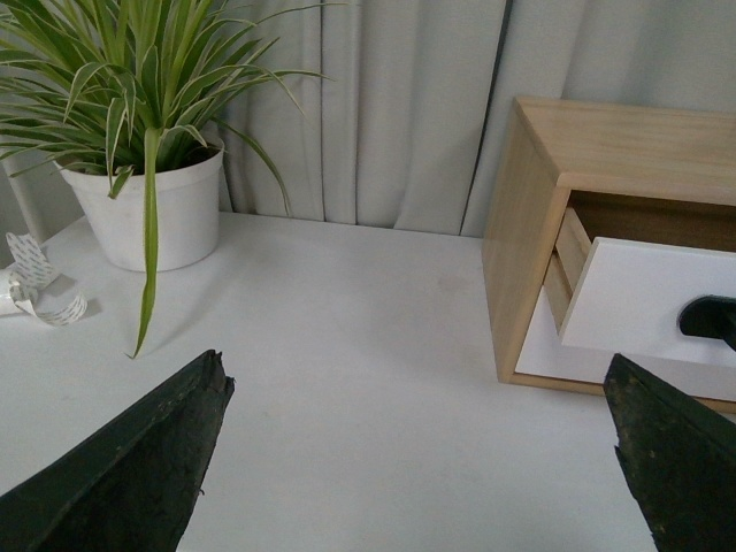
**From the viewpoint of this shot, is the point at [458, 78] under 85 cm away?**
Yes.

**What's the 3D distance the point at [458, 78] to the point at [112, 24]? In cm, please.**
38.6

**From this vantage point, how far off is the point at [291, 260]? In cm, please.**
63.0

